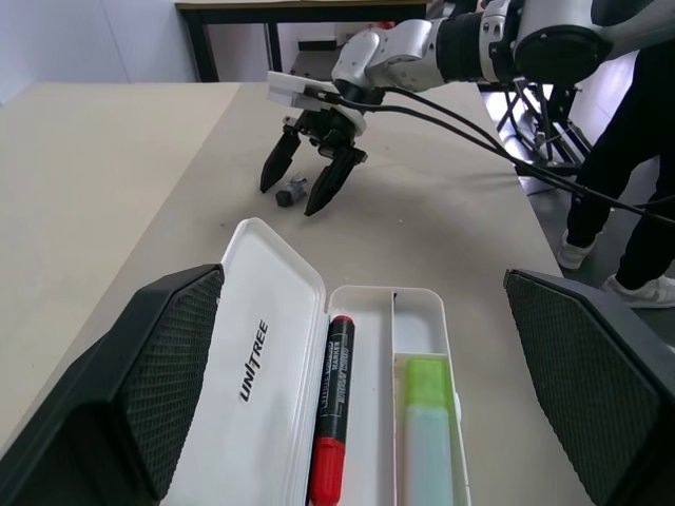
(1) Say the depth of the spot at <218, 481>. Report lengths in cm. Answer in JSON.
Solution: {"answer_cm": 17.7}
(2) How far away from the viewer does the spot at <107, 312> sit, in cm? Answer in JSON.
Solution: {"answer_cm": 31.0}
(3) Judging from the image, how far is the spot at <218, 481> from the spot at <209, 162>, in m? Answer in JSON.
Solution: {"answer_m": 0.375}
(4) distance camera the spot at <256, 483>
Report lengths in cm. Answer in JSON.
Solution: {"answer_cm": 19.4}
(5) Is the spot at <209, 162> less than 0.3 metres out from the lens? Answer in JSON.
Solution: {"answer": false}
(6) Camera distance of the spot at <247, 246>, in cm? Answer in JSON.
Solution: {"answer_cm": 25.4}
